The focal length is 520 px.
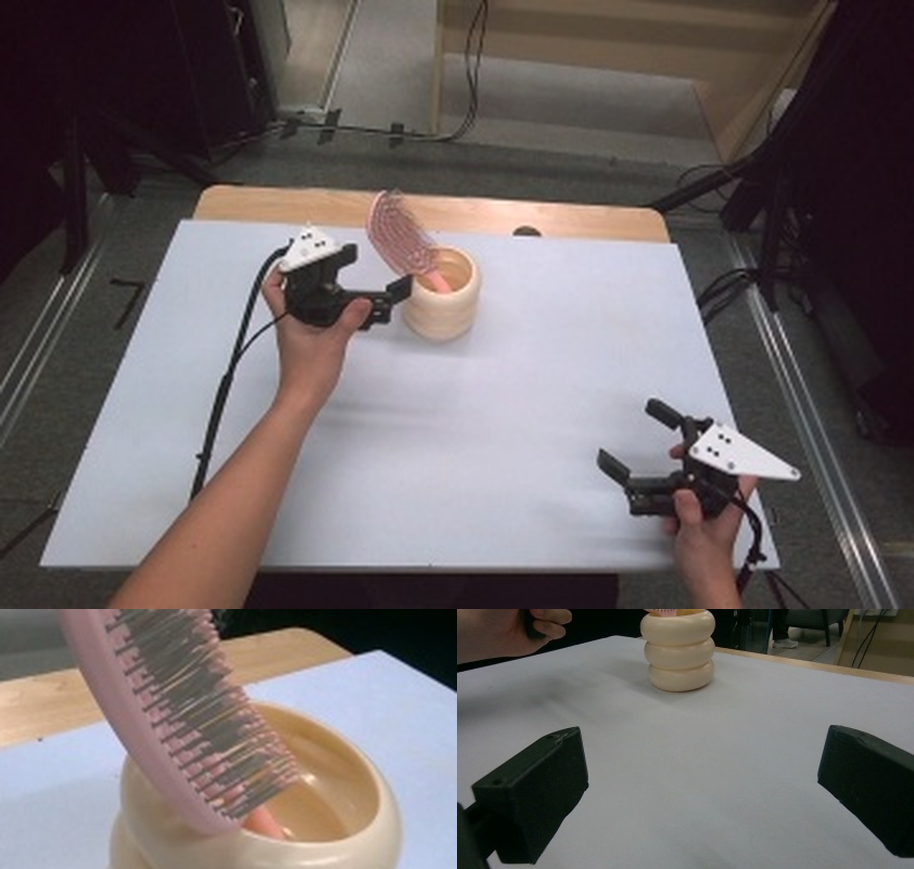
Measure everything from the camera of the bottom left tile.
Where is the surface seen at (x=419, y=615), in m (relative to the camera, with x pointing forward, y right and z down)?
(1.191, 0.421, -0.275)

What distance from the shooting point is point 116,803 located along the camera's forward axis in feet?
0.957

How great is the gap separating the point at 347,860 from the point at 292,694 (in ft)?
0.971

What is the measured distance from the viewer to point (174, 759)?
11.6cm

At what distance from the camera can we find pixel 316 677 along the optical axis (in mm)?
483

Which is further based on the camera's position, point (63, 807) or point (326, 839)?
point (63, 807)

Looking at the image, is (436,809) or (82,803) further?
(436,809)

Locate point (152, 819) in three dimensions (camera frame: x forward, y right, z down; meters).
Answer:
(0.163, -0.024, 0.025)

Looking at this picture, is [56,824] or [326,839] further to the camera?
[56,824]

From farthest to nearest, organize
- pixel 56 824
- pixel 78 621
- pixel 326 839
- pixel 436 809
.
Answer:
pixel 436 809 → pixel 56 824 → pixel 326 839 → pixel 78 621

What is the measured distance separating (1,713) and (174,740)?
287 millimetres

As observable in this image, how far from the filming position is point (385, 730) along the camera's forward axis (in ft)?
1.416

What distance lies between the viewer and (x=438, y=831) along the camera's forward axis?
34.2 centimetres

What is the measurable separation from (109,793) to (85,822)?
27 mm

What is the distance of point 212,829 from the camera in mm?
137

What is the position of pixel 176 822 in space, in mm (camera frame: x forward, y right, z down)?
(158, -16, 25)

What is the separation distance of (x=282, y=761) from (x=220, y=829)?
0.99 inches

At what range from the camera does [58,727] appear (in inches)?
14.28

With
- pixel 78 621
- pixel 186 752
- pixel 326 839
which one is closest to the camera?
pixel 78 621

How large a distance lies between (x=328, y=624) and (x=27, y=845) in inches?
49.02

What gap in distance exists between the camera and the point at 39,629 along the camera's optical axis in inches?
72.75

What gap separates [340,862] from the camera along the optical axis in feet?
0.528

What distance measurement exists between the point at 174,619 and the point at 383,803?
4.48 inches
